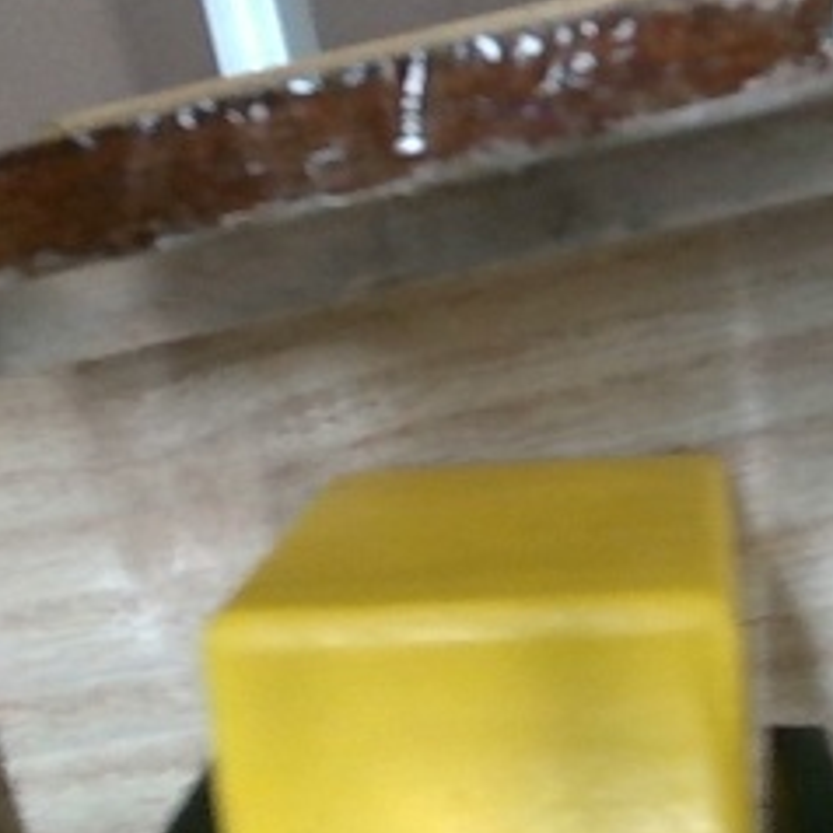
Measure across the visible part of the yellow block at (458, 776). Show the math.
Actual span ≈ 4.9 cm
Opposite edges: (220, 789), (747, 762)
Span in the image = √((747 - 220)² + (789 - 762)²) = 528 px
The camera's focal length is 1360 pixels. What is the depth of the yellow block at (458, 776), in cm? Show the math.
Distance from the camera = focal length · actual span / span in the image = 1360 · 4.9 / 528 = 12.6 cm
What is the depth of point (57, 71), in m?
0.268
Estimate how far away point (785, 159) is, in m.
0.117
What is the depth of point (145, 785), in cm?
17.9
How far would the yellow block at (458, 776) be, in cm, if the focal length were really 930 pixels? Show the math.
Distance from the camera = focal length · actual span / span in the image = 930 · 4.9 / 528 = 8.6 cm
